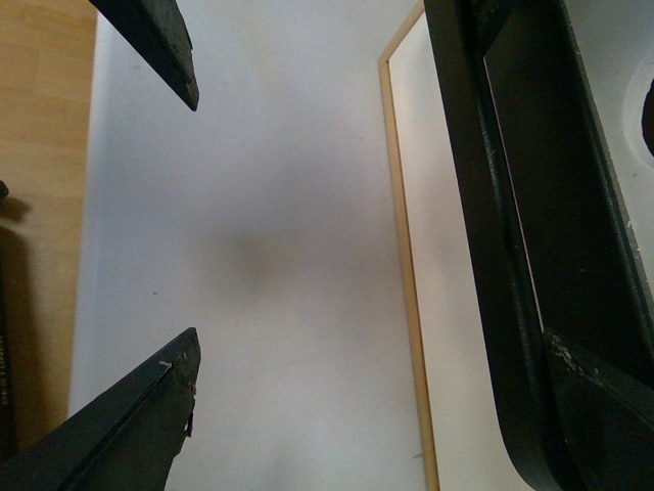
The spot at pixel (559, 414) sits 3.5 in from the camera.
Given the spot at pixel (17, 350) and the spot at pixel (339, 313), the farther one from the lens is the spot at pixel (17, 350).
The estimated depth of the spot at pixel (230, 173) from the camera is 10.0 in.
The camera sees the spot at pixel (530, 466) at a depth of 3.7 in.
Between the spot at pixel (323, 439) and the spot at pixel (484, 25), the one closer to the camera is the spot at pixel (484, 25).
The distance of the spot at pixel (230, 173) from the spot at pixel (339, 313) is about 4.4 in.
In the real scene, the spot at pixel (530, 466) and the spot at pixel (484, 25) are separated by 4.5 in, point to point.
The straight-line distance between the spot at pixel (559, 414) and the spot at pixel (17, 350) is 38.0 in.
